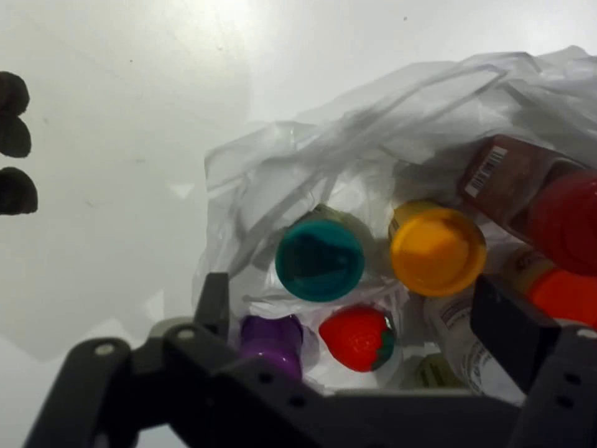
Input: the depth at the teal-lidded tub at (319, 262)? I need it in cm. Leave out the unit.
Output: 26.2
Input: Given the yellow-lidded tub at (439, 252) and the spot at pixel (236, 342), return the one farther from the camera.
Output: spot at pixel (236, 342)
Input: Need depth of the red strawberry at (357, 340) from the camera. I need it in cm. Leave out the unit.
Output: 29.2
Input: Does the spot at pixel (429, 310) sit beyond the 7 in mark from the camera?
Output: Yes
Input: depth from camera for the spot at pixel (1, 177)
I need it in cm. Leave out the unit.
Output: 28.9
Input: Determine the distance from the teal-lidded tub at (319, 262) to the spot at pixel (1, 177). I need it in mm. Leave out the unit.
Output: 216
